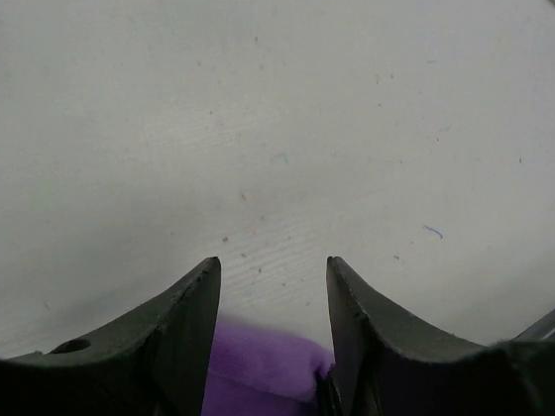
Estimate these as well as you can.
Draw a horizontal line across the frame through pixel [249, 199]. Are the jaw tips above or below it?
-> Below.
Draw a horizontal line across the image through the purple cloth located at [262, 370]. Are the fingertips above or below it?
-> Above.
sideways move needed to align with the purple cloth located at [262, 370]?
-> 1.3 cm to the left.
